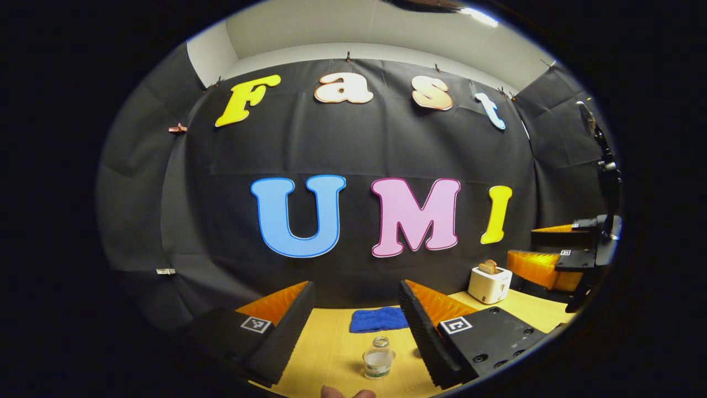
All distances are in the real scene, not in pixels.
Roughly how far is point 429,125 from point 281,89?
64.1 cm

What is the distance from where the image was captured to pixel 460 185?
0.617m

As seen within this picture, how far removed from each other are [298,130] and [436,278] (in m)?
0.851

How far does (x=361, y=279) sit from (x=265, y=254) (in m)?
0.368

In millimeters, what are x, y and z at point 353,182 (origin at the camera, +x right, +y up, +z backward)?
(-14, 74, -583)

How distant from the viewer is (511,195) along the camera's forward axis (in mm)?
633

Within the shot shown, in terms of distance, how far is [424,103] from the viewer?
2.024 ft

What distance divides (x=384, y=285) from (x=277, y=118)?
834mm

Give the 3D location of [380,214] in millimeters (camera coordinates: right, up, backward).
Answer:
(76, -46, -591)

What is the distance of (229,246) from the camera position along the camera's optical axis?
56.0 cm

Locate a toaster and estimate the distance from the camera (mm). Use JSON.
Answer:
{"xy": [489, 283], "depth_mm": 514}

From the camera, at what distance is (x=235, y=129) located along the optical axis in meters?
0.541

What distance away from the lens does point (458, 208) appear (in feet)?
2.046

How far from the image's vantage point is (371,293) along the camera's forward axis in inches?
24.25

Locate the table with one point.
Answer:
(331,354)

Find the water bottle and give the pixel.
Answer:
[378, 357]

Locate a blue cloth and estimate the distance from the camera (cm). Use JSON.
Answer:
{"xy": [378, 319], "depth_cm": 53.3}

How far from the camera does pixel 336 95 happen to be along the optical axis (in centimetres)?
58.7
